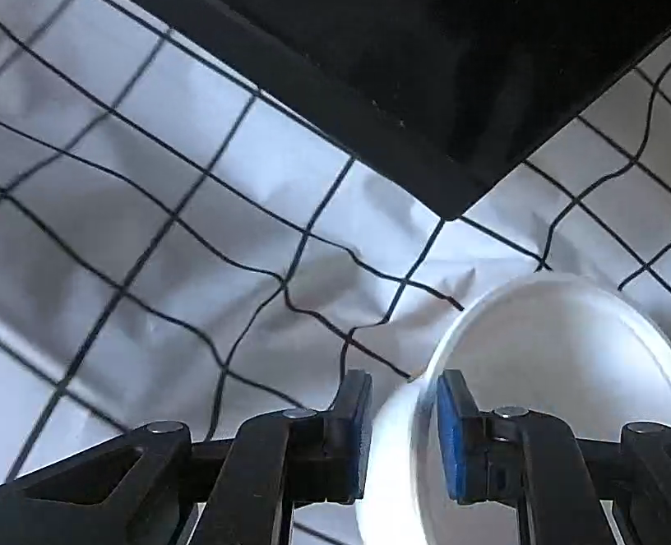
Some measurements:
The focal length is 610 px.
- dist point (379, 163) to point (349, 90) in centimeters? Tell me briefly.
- ~2.5 cm
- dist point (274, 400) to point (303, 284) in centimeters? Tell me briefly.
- ~4.8 cm
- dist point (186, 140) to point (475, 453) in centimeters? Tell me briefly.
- ~18.3 cm
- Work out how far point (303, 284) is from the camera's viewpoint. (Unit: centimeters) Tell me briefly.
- 23.7 cm.
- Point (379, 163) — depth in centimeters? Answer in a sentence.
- I'd say 17.6 cm.
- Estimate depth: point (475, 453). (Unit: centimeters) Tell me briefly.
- 10.3 cm or so.
